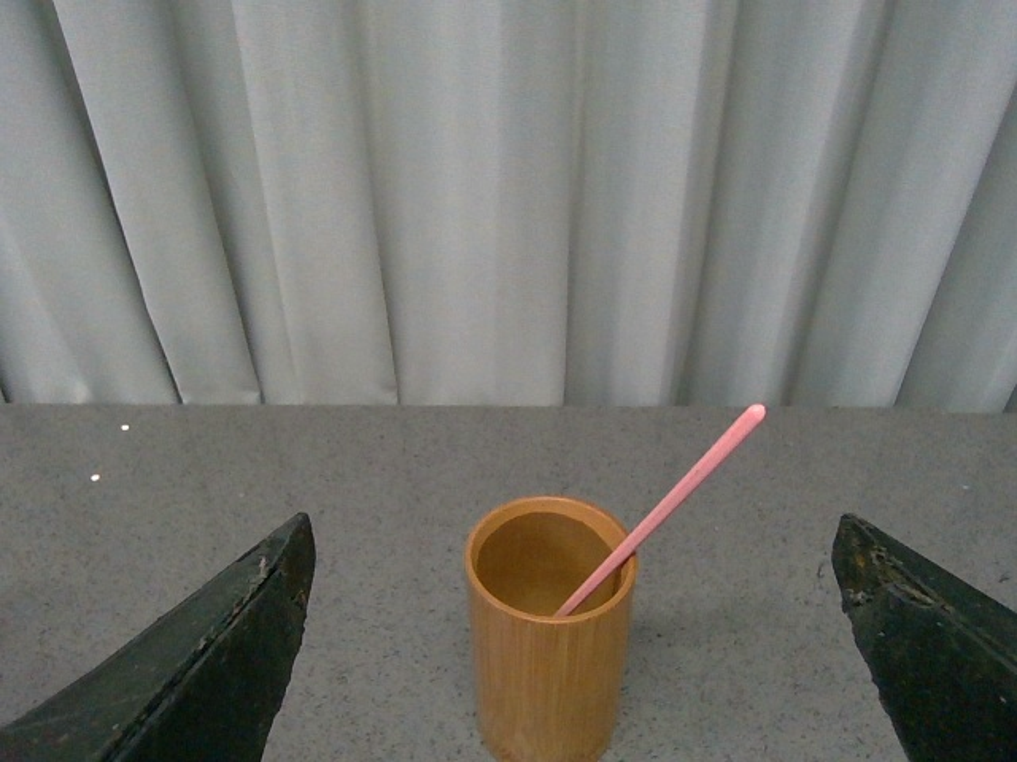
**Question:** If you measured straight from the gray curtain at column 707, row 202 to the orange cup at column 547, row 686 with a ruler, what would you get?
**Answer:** Roughly 455 millimeters.

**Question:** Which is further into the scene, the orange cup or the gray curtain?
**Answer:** The gray curtain.

